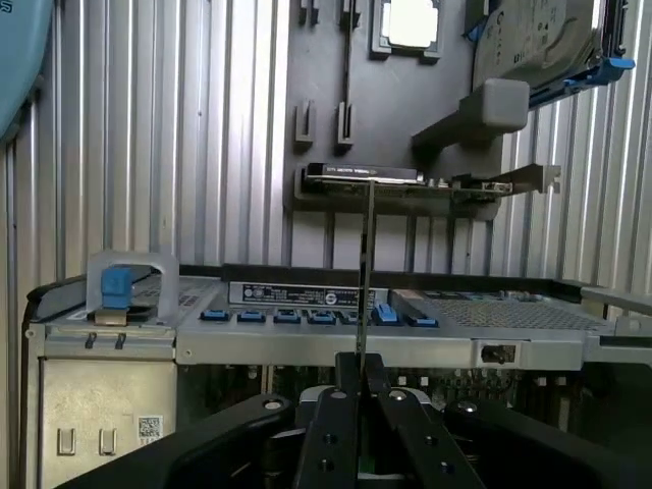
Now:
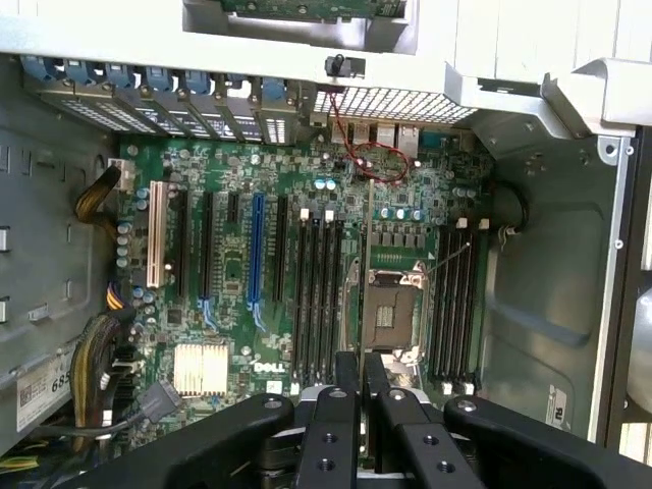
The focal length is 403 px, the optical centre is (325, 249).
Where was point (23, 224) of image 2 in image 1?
hidden
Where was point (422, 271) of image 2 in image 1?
hidden
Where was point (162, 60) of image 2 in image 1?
hidden
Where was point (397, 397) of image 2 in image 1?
on the gripper
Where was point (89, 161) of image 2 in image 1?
hidden
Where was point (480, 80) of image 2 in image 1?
[602, 338]
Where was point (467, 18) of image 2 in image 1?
hidden
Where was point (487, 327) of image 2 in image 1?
hidden
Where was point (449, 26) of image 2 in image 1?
hidden
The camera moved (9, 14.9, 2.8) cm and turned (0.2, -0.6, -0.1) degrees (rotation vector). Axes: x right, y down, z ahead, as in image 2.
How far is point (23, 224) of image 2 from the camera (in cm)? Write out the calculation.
Same point in image 1: hidden, so can't triangulate
Estimated depth ≈ 22.9 cm
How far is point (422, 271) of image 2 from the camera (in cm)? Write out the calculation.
Same point in image 1: hidden, so can't triangulate
Estimated depth ≈ 36.3 cm
